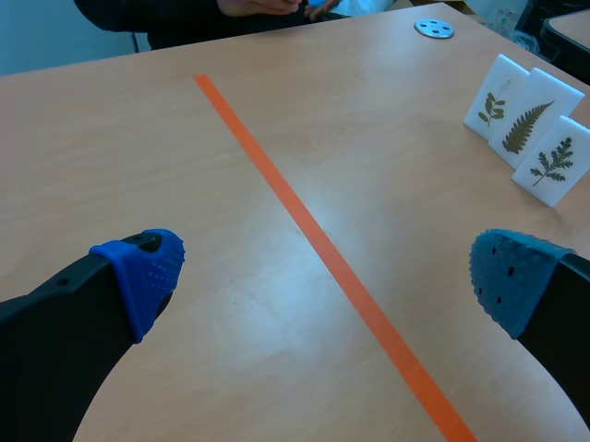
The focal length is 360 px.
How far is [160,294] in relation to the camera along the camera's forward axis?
101 millimetres

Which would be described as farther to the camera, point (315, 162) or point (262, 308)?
point (315, 162)

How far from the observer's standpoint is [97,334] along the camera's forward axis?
3.13 inches

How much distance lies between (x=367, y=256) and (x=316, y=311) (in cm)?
7.7

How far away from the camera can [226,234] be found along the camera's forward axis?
0.349 metres

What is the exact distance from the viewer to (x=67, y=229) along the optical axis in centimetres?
34.2

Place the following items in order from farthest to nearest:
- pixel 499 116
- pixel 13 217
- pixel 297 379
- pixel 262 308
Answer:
1. pixel 499 116
2. pixel 13 217
3. pixel 262 308
4. pixel 297 379

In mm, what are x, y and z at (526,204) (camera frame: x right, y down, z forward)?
(256, -18, 396)

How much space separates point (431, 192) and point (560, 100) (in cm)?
16.9

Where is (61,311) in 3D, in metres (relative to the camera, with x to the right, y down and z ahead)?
(-0.045, 0.017, 0.070)

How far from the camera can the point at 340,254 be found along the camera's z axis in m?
0.345

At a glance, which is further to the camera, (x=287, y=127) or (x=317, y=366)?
(x=287, y=127)

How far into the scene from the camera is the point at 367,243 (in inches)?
13.94

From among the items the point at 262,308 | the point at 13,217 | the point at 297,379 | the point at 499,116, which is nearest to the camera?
the point at 297,379

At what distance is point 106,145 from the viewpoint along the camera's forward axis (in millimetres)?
409

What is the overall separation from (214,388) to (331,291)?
0.124 meters

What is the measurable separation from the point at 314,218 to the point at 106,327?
0.293 m

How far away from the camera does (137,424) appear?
25.1 centimetres

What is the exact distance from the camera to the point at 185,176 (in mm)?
390

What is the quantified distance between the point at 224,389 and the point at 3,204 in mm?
285

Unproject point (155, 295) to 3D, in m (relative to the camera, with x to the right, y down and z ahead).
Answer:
(-0.038, 0.020, 0.098)

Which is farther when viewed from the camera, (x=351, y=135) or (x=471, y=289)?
(x=351, y=135)

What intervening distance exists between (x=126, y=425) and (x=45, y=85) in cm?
43.3
